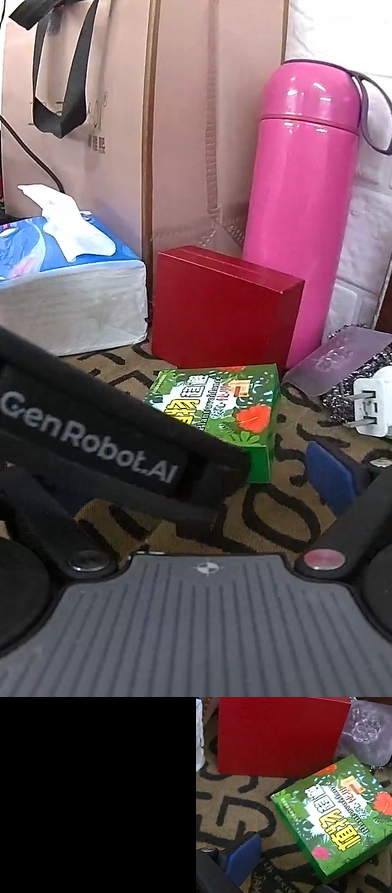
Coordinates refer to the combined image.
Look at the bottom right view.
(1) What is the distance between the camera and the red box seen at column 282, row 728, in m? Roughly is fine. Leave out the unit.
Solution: 0.17
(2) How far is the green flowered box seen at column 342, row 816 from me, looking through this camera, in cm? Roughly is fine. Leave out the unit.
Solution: 15
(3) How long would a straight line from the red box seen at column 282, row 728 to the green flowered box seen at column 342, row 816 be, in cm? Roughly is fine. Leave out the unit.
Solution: 7
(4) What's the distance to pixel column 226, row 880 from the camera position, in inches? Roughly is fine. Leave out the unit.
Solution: 3
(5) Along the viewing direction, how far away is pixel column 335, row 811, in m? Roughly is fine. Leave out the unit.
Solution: 0.16
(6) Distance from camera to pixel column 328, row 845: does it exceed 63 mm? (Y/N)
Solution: Y
